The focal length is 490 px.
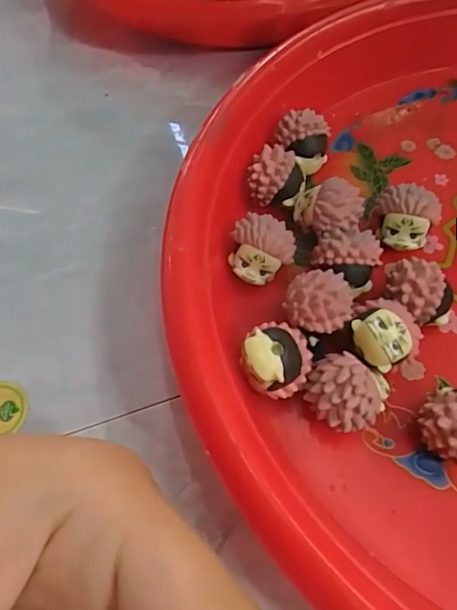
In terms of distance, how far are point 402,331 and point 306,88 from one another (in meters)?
0.103

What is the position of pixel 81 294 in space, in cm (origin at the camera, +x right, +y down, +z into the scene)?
(-4.9, -0.4, 16.4)

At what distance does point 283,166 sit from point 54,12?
166 millimetres

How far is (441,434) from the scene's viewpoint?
4.68 inches

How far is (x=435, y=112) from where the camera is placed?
0.634ft

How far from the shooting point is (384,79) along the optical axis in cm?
19.8

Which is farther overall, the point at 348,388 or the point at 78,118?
the point at 78,118

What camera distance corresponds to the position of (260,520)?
101 mm

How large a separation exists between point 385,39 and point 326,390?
0.488 feet

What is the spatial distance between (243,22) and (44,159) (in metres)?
0.099

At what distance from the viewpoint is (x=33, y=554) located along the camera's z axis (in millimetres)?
81

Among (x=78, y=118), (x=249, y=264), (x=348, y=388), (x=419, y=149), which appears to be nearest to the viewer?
(x=348, y=388)

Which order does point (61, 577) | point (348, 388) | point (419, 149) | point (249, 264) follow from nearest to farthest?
point (61, 577), point (348, 388), point (249, 264), point (419, 149)

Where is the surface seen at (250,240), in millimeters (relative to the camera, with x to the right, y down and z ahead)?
(7, -19, 145)

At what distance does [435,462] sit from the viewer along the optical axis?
0.128m

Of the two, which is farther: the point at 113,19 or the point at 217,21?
the point at 113,19

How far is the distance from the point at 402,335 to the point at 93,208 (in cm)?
11.8

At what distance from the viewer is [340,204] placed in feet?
0.495

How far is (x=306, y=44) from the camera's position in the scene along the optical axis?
0.178 meters

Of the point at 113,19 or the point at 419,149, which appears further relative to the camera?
the point at 113,19

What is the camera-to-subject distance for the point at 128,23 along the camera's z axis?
0.224 metres

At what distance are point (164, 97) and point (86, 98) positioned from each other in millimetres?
35

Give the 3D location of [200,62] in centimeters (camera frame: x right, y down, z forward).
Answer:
(-1.2, -10.9, 22.0)
